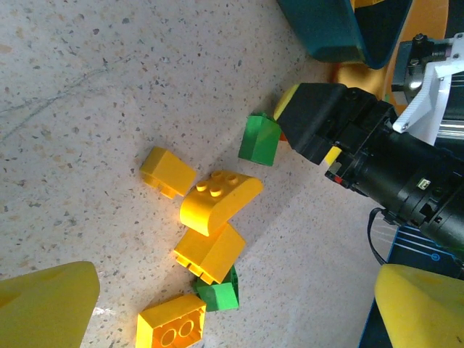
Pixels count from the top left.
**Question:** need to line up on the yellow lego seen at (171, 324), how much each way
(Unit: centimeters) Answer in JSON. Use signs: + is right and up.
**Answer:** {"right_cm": -4.6, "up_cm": -11.4}

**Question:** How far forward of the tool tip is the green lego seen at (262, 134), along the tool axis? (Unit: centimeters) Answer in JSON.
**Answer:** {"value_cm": 16.1}

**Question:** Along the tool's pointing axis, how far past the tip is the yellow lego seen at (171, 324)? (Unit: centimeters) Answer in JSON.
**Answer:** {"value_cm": 6.1}

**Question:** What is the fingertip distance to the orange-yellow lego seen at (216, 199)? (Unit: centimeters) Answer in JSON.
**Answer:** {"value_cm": 10.8}

